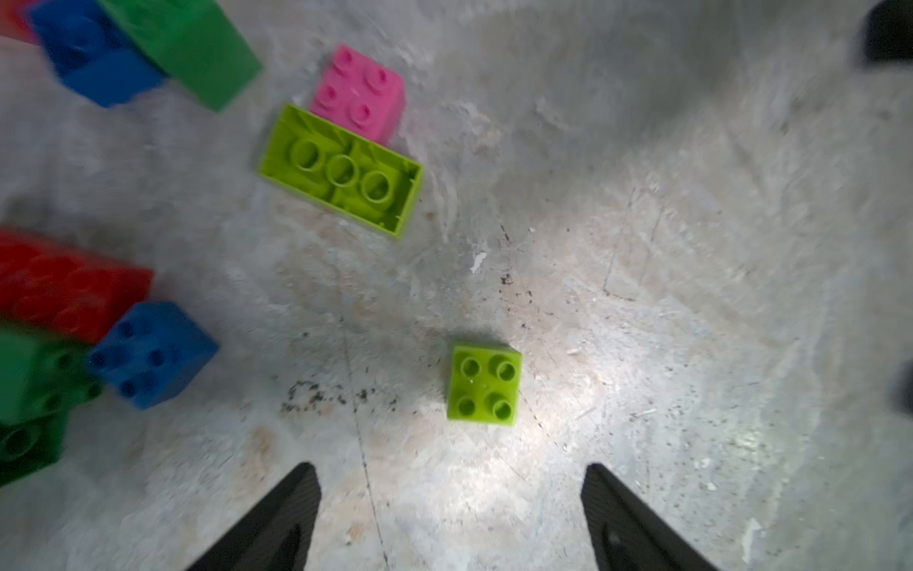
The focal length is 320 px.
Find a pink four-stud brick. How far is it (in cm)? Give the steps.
Pixel: (359, 100)
Opposite edges: (346, 128), (377, 64)
Size in pixels = sqrt((377 - 346)^2 + (128 - 64)^2) = 71 px
True size ≈ 3.1 cm
Distance = focal length * true size / size in pixels = 320 * 3.1 / 71 = 14.0 cm
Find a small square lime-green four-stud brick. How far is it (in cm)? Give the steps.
Pixel: (486, 367)
Opposite edges: (451, 380), (518, 388)
Size in pixels = sqrt((518 - 451)^2 + (388 - 380)^2) = 67 px
True size ≈ 3.1 cm
Distance = focal length * true size / size in pixels = 320 * 3.1 / 67 = 14.8 cm
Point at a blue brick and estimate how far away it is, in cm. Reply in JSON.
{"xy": [150, 355], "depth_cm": 13.7}
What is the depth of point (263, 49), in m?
0.16
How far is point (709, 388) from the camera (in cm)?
17.1
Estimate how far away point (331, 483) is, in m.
0.16
